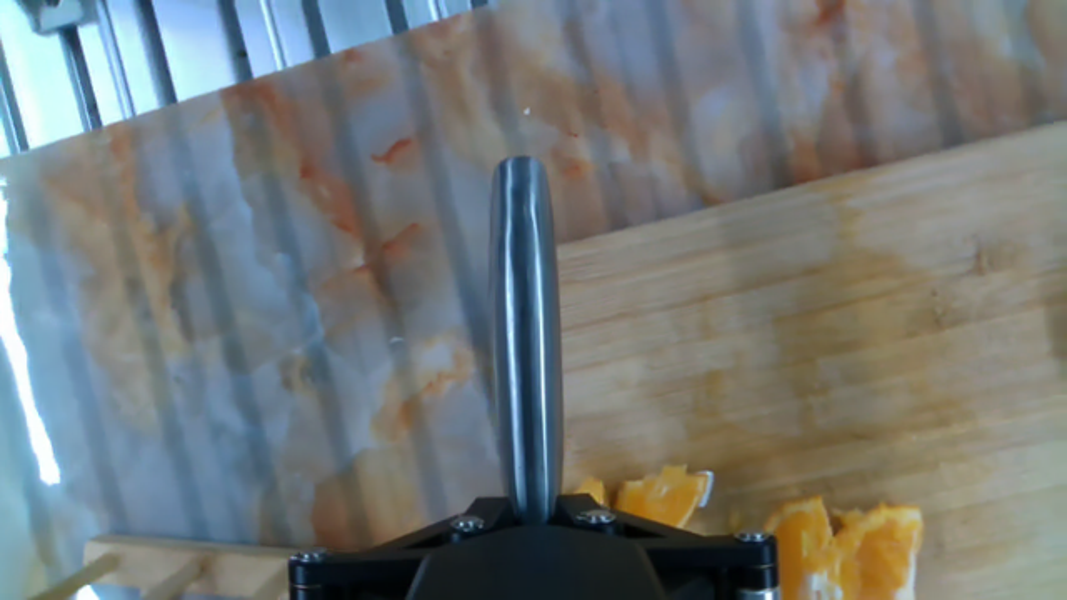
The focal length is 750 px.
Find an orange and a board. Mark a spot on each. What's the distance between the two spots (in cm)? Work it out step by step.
Orange: pixel (661, 499), depth ≈ 32.7 cm
Board: pixel (817, 327), depth ≈ 34.7 cm
Gap in the image plane ≈ 10.5 cm
Depth gap = 34.7 − 32.7 = 2.0 cm
Straight-line distance = √(gap in the image plane² + depth gap²) = √(10.5² + 2.0²) = 10.7 cm
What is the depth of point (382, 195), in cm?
37.2
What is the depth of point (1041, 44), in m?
0.352
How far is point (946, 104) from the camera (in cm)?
35.5
